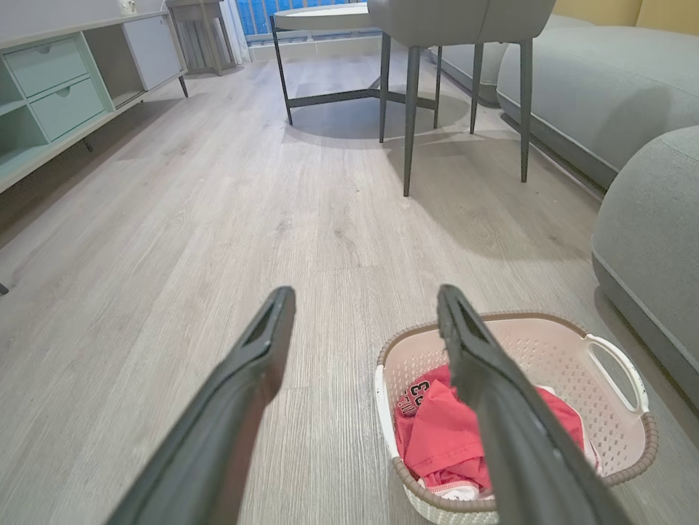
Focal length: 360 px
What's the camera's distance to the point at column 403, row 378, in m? 0.528 meters
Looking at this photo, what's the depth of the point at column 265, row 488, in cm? 51.0 centimeters
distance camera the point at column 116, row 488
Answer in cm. 54.1 centimeters
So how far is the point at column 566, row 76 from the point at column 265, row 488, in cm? 134.0 centimeters
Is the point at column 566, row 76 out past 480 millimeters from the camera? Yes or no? yes
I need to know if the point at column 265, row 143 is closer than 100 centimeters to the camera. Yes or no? no
